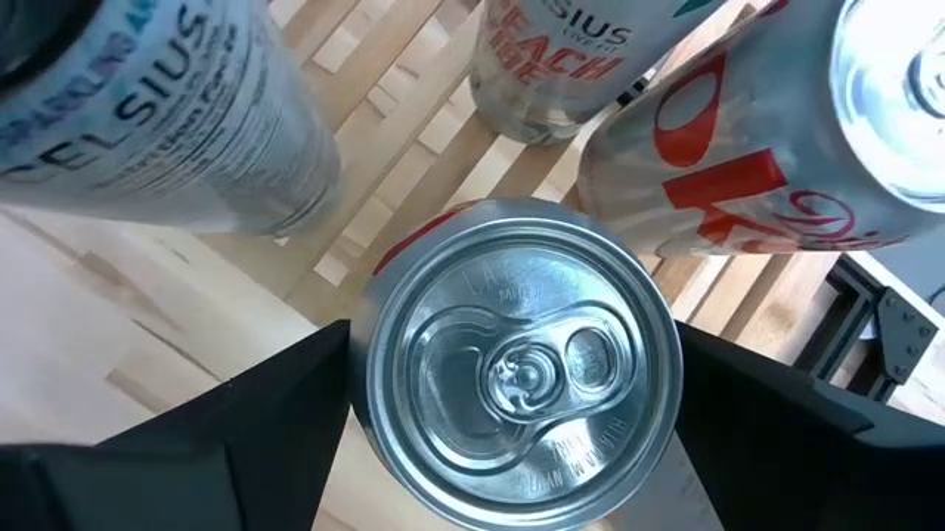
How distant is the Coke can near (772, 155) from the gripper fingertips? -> 6.8 cm in a straight line.
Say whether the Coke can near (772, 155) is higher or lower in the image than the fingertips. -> The Coke can near (772, 155) is higher in the image.
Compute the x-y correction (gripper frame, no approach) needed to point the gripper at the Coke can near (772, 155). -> It's 5.3 cm right and 4.1 cm up in the gripper's frame.
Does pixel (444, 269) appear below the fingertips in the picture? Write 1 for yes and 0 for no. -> 0.
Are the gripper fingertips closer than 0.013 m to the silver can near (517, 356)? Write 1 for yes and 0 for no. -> 0
